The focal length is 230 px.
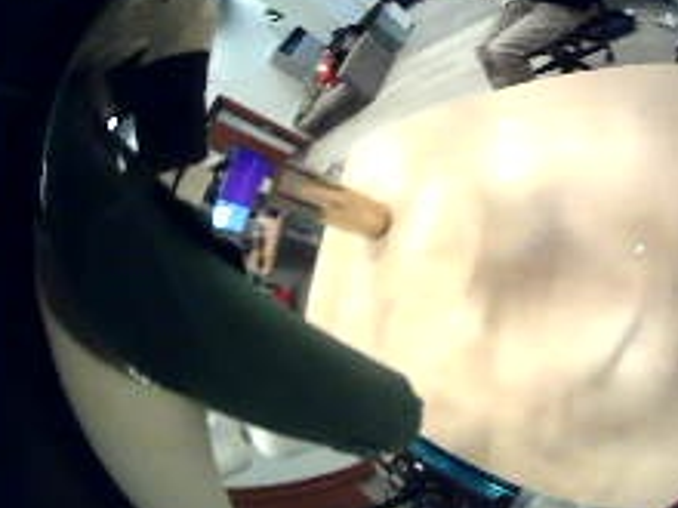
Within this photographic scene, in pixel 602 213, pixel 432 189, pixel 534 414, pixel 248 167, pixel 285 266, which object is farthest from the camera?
pixel 285 266

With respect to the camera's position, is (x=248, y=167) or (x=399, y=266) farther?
(x=248, y=167)

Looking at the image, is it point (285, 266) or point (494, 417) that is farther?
point (285, 266)

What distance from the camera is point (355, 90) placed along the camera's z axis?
2407mm

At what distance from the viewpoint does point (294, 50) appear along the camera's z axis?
3.086 meters

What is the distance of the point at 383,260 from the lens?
57.1 centimetres

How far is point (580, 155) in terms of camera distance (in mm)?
197

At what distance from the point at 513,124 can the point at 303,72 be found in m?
4.305

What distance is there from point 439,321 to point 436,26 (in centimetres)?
347.3

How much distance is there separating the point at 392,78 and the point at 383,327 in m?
2.872

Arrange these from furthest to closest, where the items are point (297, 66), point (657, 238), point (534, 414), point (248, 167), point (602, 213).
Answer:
point (297, 66)
point (248, 167)
point (534, 414)
point (602, 213)
point (657, 238)

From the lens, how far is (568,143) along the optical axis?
0.707ft

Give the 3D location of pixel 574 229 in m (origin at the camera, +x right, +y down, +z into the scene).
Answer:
(0.316, -0.028, 0.202)

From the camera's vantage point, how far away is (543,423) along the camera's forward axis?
194 mm

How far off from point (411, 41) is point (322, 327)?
3.522 metres

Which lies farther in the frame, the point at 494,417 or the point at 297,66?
the point at 297,66

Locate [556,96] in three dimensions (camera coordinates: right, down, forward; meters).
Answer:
(0.370, -0.305, 0.235)

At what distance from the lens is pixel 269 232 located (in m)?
1.690

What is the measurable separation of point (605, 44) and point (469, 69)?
1.087m

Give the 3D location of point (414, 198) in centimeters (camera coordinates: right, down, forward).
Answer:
(17.1, -13.2, 52.0)

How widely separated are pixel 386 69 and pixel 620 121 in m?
3.077

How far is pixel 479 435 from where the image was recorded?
0.912ft

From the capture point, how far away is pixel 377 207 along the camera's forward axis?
548 millimetres
